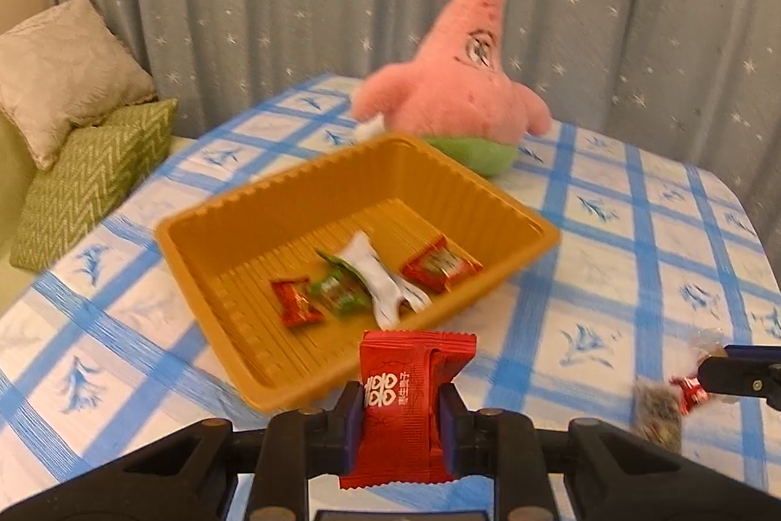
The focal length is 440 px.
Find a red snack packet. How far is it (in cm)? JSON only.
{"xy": [405, 368], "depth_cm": 15.0}
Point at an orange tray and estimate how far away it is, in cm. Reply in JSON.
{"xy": [395, 189], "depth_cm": 46.4}
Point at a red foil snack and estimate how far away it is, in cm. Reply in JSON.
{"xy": [438, 266], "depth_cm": 35.9}
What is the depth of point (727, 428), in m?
0.28
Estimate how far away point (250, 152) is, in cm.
54.4
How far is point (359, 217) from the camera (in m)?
0.45
